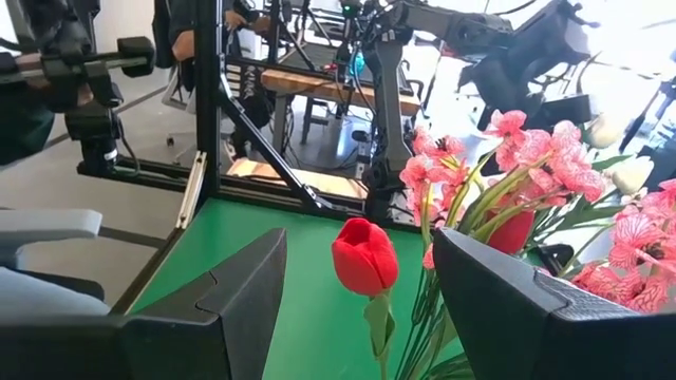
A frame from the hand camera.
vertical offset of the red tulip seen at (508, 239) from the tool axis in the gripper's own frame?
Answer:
Down by 6.5 cm
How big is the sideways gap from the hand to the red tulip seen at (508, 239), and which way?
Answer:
Right by 11.2 cm
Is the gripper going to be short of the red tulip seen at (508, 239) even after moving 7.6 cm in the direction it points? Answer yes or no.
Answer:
Yes
